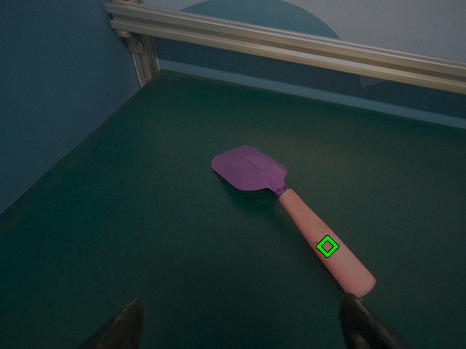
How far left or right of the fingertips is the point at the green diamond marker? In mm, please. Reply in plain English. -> To be in line with the point at the green diamond marker, the fingertips should slide 76 mm to the right.
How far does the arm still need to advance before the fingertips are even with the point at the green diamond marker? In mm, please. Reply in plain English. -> The axial distance from the jaws to the point at the green diamond marker is 69 mm.
